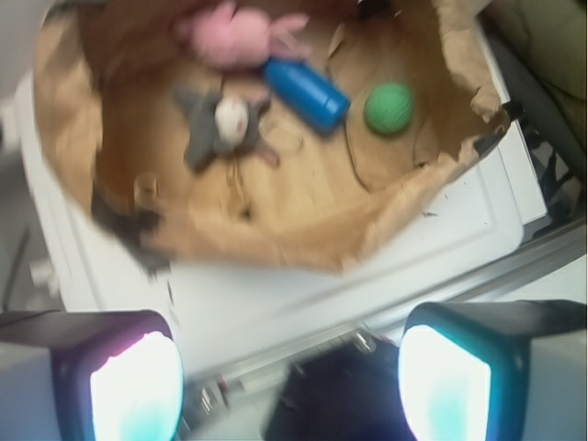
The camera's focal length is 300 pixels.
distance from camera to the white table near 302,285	26.8 centimeters
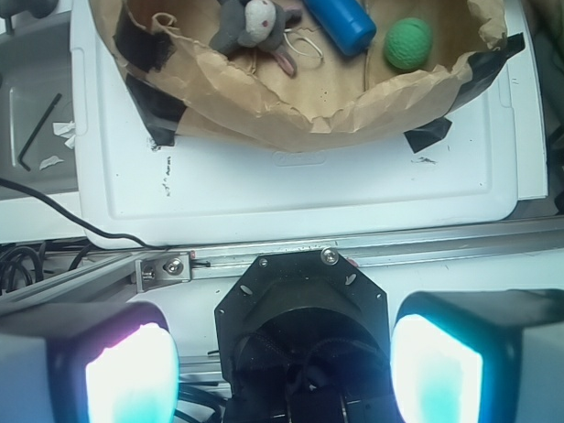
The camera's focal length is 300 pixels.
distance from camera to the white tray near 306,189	29.0 centimeters
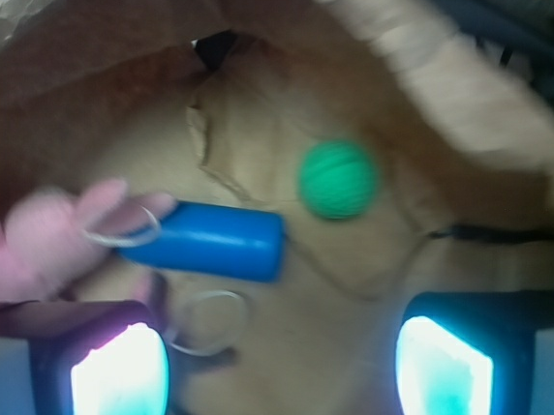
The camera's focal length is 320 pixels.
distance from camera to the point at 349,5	7.2 centimeters
